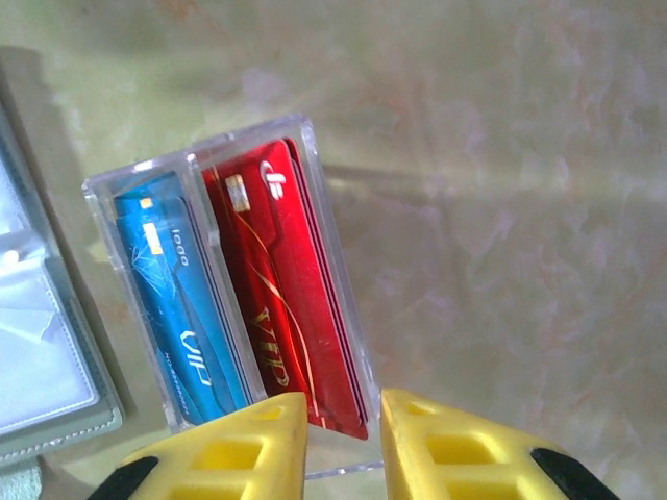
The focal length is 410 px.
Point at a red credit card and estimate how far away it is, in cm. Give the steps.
Pixel: (257, 190)
Edges: (247, 152), (320, 425)
Apparent size = √((320 - 247)² + (425 - 152)²) = 283 px
Actual size ≈ 8.8 cm
Depth = focal length · actual size / apparent size = 410 · 8.8 / 283 = 12.7 cm
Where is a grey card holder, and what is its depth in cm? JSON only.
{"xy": [58, 398], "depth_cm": 16.0}
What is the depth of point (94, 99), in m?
0.15
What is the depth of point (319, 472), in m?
0.18
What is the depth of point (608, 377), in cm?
19.5
